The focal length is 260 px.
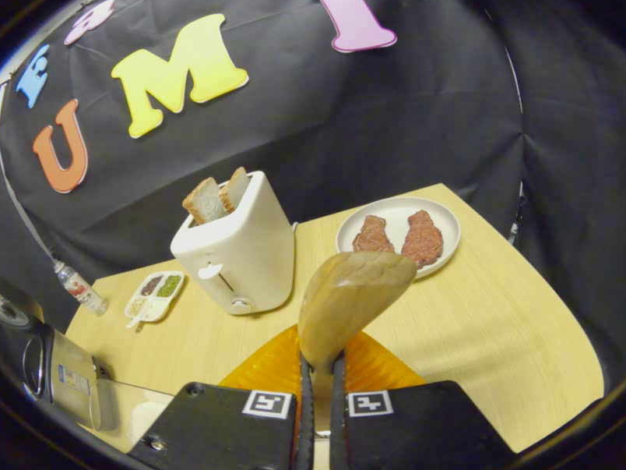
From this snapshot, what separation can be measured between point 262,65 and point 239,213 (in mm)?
435

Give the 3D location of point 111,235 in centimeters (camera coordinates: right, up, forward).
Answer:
(-64.6, -0.8, 61.0)

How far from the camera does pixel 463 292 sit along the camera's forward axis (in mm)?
266

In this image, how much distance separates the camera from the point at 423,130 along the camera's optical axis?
0.54 metres

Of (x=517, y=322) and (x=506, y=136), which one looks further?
(x=506, y=136)

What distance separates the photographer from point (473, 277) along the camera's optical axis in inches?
10.88

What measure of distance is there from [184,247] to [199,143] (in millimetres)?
384

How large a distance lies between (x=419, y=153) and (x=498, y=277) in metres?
0.44

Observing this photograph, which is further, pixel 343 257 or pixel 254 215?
pixel 254 215

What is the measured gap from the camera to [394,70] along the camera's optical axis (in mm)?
456

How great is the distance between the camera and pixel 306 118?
1.705ft

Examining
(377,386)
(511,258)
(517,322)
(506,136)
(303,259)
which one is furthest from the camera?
(506,136)

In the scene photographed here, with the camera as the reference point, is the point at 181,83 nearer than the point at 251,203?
No

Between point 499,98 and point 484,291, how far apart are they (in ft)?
2.13

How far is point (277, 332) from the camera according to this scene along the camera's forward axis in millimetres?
315

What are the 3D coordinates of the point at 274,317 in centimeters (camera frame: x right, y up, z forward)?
(-5.5, -13.5, 34.0)

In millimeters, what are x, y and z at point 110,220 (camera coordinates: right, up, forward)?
(-627, 41, 587)

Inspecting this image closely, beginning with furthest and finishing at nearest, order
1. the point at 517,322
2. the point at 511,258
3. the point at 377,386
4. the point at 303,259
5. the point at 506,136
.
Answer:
the point at 506,136 → the point at 303,259 → the point at 511,258 → the point at 517,322 → the point at 377,386

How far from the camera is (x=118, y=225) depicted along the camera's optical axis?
60.0 centimetres

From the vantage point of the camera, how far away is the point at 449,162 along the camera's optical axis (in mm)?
587

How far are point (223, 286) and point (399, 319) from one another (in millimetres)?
228

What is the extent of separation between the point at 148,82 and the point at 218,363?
2.381 ft

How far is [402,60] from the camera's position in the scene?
43.8cm
